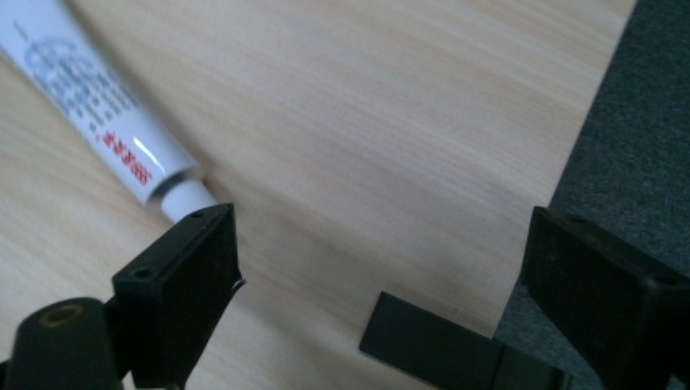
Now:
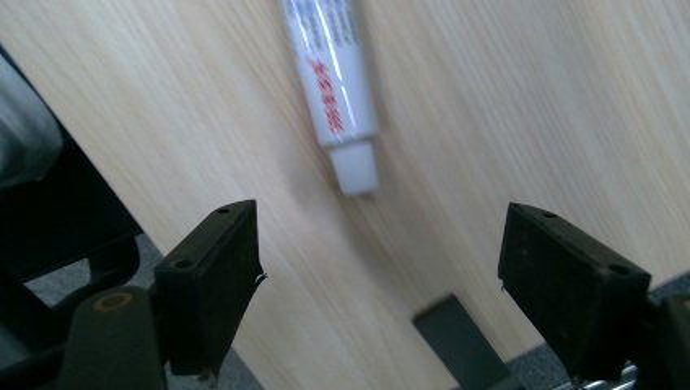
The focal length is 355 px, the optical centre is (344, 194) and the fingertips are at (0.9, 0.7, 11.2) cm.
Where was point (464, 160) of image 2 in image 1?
[308, 158]
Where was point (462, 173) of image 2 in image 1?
[314, 169]
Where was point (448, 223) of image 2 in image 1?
[330, 222]
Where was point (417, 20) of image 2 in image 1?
[199, 75]
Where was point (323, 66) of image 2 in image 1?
[113, 135]
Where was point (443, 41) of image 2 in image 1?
[231, 79]
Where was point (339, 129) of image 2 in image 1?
[147, 177]
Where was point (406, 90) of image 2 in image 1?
[219, 129]
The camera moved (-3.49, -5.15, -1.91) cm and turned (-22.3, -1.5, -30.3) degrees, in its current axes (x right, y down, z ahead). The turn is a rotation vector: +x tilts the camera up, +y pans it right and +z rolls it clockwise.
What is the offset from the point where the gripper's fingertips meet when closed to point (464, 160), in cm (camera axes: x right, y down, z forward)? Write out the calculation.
Match in image 1: (308, 158)
Lens distortion: small
Corrected for the turn = (308, 158) rotated by (22.3, 1.5, 30.3) degrees = (378, -2)
Parallax in y = -2 − 160 = -162 px
Pixels from centre = -2 − 194 = -196 px
Depth = (focal length × move down − pixels from centre × move ahead) / parallax = (355 × (-5.15) − (-196) × (-1.91)) / (-162) = (-1828.25 − 374.36) / (-162) = -2202.61 / (-162) = 13.6 cm
Right of the camera = (x − centre x) × depth / focal length = (464 − 344) × 13.6 / 355 = 4.6 cm
Down from the camera = (y − centre y) × depth / focal length = (160 − 194) × 13.6 / 355 = -1.3 cm
Offset = (right, down, depth) − fingertips = (4.6, -1.3, 13.6) − (0.9, 0.7, 11.2) = (3.7, -2.0, 2.4) cm
Between the fingers? no
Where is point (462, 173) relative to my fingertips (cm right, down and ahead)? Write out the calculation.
Match in image 1: (314, 169)
Lens distortion: small
Corrected for the turn = (314, 169) rotated by (22.3, 1.5, 30.3) degrees = (378, 14)
Parallax in y = 14 − 173 = -159 px
Pixels from centre = 14 − 194 = -180 px
Depth = (focal length × move down − pixels from centre × move ahead) / parallax = (355 × (-5.15) − (-180) × (-1.91)) / (-159) = (-1828.25 − 343.8) / (-159) = -2172.05 / (-159) = 13.7 cm
Right of the camera = (x − centre x) × depth / focal length = (462 − 344) × 13.7 / 355 = 4.6 cm
Down from the camera = (y − centre y) × depth / focal length = (173 − 194) × 13.7 / 355 = -0.8 cm
Offset = (right, down, depth) − fingertips = (4.6, -0.8, 13.7) − (0.9, 0.7, 11.2) = (3.7, -1.5, 2.5) cm
Between the fingers? no
